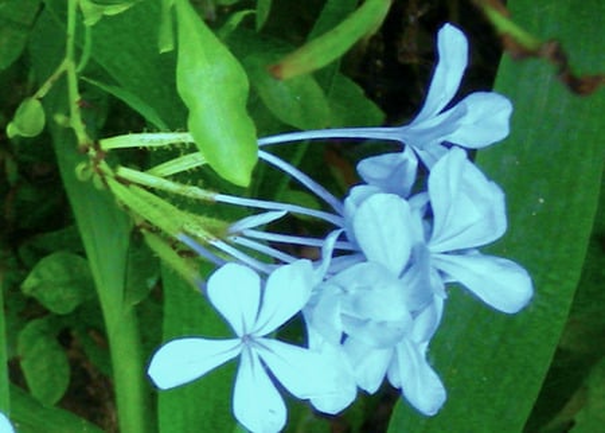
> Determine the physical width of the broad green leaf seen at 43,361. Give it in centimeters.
0.9 cm or so.
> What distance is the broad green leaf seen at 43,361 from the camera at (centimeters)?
About 34.1 cm from the camera.
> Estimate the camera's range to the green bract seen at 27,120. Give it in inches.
Depth: 10.8 in.
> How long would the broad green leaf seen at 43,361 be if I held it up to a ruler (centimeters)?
Best guess, 1.7 cm.
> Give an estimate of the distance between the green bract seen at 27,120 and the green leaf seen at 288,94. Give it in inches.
Somewhere around 1.8 in.
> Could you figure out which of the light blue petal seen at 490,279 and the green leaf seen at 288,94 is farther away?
The green leaf.
